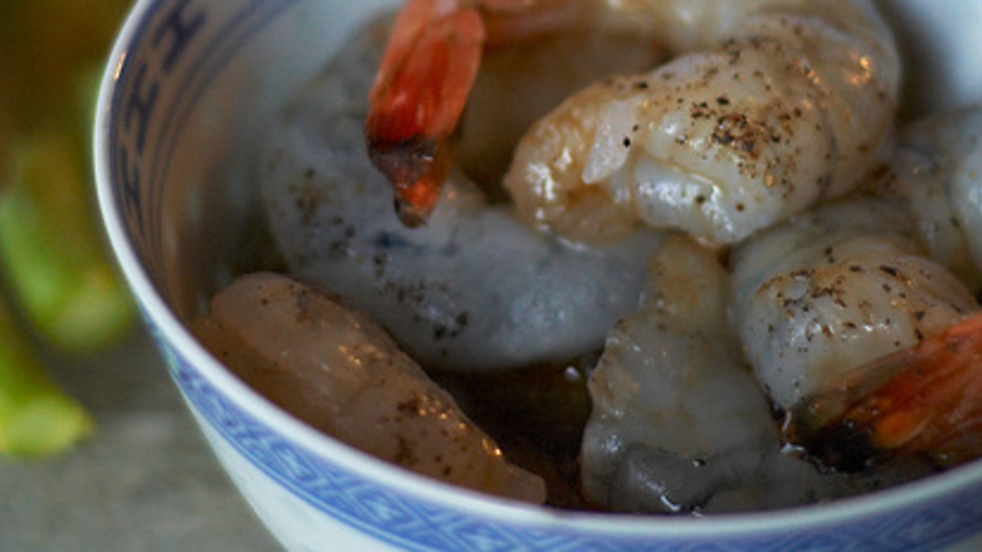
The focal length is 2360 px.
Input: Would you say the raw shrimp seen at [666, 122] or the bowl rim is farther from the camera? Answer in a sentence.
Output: The raw shrimp lies farther out.
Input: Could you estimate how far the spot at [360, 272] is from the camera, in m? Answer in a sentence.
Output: I'd estimate 0.259 meters.
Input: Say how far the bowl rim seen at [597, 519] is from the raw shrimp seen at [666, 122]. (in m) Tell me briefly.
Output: approx 0.058 meters
